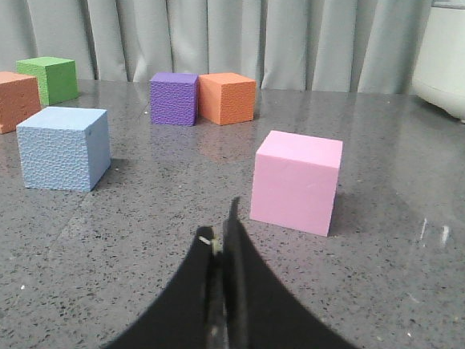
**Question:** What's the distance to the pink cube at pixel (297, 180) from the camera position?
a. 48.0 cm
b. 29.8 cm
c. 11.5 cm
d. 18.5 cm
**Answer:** b. 29.8 cm

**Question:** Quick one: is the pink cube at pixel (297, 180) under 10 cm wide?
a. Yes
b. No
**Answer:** a. Yes

